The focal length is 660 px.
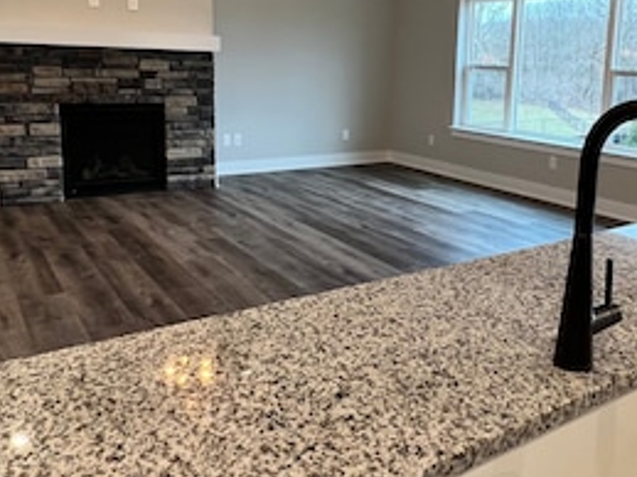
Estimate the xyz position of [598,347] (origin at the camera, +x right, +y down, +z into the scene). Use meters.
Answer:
(0.42, 0.16, 0.95)

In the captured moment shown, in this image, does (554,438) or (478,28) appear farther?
(478,28)

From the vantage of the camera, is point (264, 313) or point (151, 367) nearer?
point (151, 367)

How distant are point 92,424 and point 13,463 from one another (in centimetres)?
9

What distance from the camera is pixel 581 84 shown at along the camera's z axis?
5.39m

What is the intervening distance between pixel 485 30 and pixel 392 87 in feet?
4.75

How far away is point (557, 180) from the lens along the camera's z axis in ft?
18.3

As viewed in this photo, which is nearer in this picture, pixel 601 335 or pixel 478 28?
pixel 601 335

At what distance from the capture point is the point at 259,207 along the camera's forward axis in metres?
5.43

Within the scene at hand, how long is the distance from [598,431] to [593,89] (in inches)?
200

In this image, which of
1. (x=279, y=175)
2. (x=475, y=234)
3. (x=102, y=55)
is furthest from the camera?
(x=279, y=175)

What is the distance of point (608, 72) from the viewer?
5.04 m

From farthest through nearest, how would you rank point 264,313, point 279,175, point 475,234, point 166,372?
point 279,175 → point 475,234 → point 264,313 → point 166,372

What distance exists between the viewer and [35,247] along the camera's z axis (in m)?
4.49

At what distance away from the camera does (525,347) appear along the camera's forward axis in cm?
95

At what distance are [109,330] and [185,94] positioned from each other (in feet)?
10.4

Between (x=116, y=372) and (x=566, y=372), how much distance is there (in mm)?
604

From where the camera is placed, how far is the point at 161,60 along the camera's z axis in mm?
5727

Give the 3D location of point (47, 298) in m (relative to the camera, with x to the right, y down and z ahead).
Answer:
(-1.34, 0.27, 3.66)

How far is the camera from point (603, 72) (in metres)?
5.10

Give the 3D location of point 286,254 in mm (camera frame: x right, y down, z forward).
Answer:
(-168, 71, 4260)

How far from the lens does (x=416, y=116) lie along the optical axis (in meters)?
7.14

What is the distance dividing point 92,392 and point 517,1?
5.89 metres
